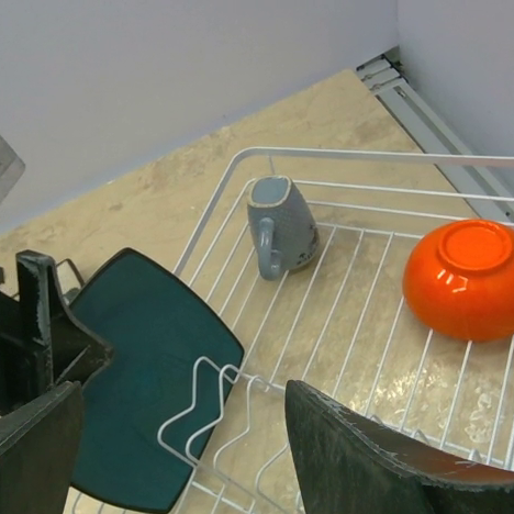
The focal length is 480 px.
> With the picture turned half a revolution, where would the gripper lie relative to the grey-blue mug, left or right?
Right
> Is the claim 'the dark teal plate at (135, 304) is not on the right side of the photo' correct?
Yes
